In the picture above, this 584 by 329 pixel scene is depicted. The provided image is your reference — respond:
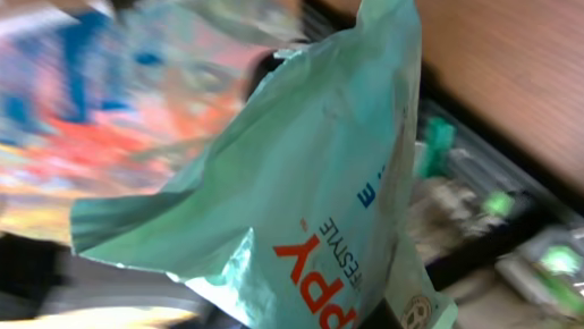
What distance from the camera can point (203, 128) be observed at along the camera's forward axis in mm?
1084

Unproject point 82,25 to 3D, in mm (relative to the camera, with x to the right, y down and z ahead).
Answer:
(-453, -301, 805)

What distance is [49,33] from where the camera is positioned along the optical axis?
2.603 feet

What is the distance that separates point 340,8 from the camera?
0.491 m

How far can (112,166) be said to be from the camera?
3.469 feet

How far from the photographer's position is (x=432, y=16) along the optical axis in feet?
1.111

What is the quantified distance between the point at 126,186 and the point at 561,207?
3.619 ft

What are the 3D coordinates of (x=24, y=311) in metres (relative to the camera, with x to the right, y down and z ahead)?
(-0.263, 0.145, 0.376)

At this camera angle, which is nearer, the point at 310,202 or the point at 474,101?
the point at 310,202

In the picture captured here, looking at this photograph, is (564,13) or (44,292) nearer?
(564,13)

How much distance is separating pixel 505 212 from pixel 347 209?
12.32 inches

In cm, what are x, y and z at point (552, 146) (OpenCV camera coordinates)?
(20.0, -1.3, 27.0)

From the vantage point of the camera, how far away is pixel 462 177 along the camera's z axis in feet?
1.183

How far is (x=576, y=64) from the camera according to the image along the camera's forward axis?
232 mm

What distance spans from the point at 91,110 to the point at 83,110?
17 mm

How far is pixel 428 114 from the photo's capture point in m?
0.364

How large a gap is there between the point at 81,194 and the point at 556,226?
114.1 cm

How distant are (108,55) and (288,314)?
37.30 inches

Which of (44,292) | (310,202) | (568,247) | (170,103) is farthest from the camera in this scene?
(170,103)

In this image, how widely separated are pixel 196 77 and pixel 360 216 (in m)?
0.969

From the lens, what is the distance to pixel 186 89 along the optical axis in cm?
98.2

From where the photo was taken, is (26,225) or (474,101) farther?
(26,225)

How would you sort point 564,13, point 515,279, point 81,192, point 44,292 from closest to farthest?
point 564,13, point 515,279, point 44,292, point 81,192
